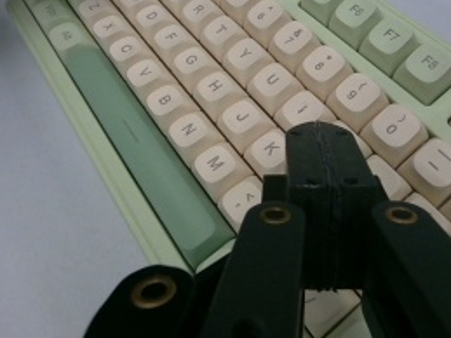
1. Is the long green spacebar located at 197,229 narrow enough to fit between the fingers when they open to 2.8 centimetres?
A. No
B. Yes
B
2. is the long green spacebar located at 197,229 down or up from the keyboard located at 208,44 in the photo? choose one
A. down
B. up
A
